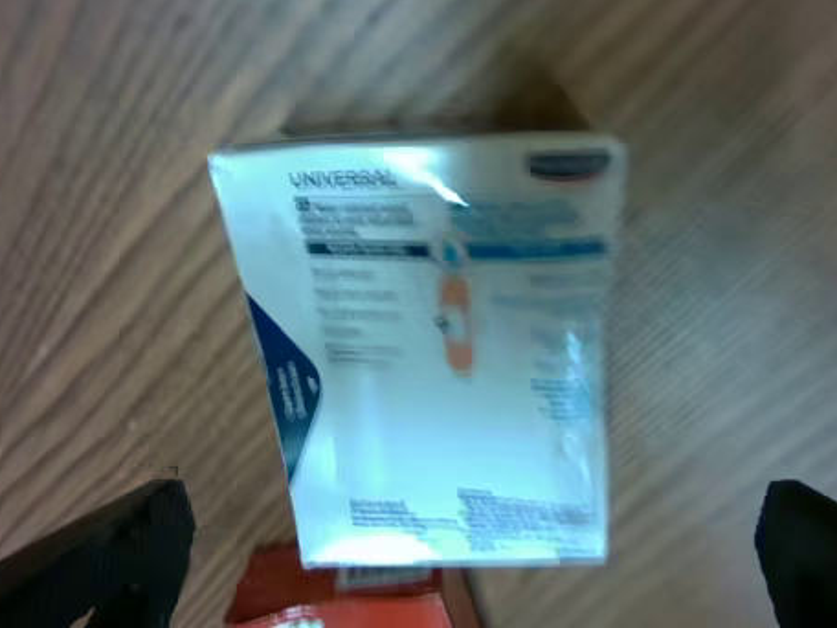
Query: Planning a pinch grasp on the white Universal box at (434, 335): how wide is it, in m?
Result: ~0.077 metres.
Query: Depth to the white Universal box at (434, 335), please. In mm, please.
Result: ~129 millimetres.
